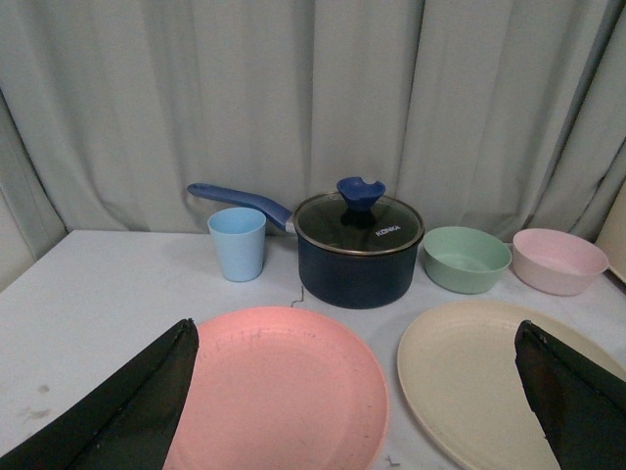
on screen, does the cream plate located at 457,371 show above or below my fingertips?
below
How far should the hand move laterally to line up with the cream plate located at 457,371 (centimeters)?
right by 14.3 centimeters
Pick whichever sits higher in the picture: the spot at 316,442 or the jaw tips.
the jaw tips
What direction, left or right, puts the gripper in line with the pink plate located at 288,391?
left
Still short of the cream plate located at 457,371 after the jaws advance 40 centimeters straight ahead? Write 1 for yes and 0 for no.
0
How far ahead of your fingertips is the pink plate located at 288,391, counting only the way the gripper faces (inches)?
7.2 inches
